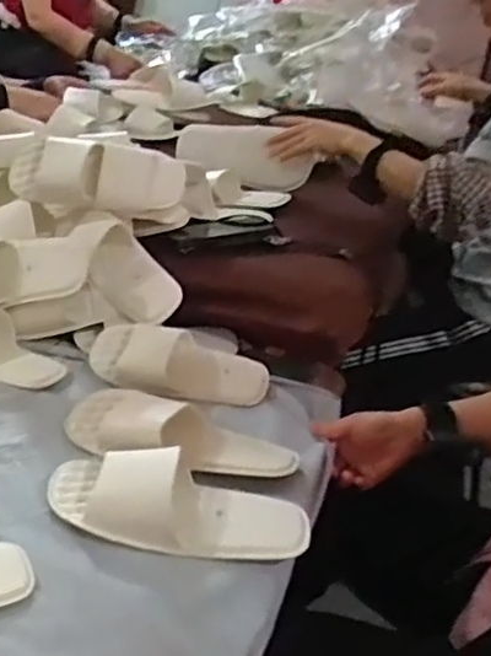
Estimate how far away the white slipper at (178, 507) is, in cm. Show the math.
Edges: (47, 488), (308, 517)
True span across the line of sight ≈ 27.0 cm
Apparent span = √((308 - 47)² + (517 - 488)²) = 263 px
Focal length ≈ 770 px
Depth = focal length · true span / apparent span = 770 · 27.0 / 263 = 79.0 cm
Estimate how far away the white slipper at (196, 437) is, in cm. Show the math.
Edges: (65, 419), (299, 458)
True span across the line of sight ≈ 27.3 cm
Apparent span = √((299 - 65)² + (458 - 419)²) = 237 px
Depth = focal length · true span / apparent span = 770 · 27.3 / 237 = 88.7 cm
